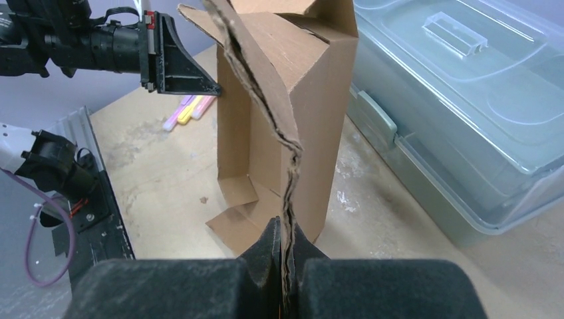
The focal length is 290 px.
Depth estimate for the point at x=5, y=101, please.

about 0.68 m

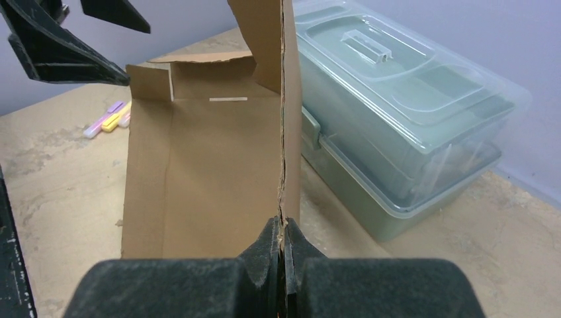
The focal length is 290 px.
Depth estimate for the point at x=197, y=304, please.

about 0.03 m

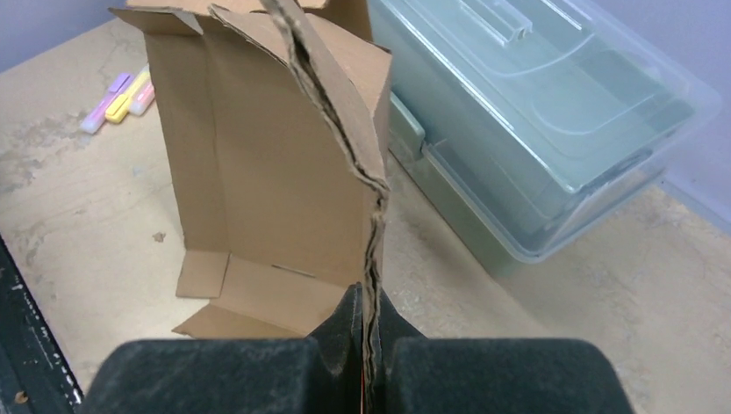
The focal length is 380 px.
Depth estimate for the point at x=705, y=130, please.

about 0.47 m

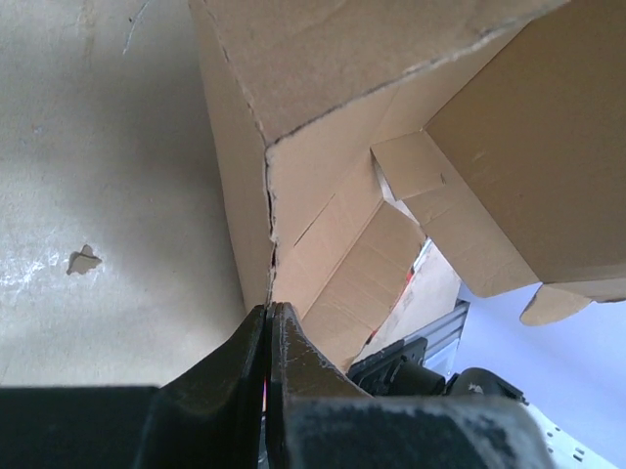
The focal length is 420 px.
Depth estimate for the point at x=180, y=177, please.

about 0.24 m

